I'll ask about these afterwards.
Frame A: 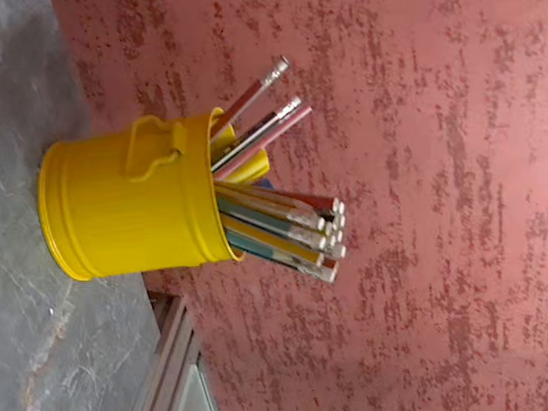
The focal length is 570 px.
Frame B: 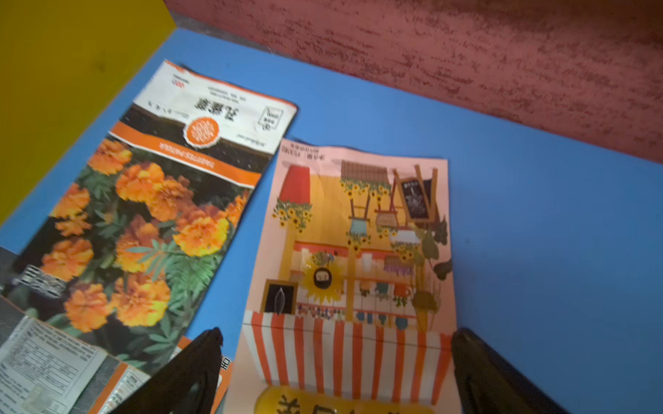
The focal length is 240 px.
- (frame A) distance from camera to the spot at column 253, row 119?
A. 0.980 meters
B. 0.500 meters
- B
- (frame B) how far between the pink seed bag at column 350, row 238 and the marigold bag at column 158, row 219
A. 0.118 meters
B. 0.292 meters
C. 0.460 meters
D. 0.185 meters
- A
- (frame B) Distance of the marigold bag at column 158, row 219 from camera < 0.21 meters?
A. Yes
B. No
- A
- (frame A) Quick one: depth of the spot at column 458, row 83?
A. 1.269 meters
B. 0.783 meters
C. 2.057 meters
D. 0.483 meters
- D
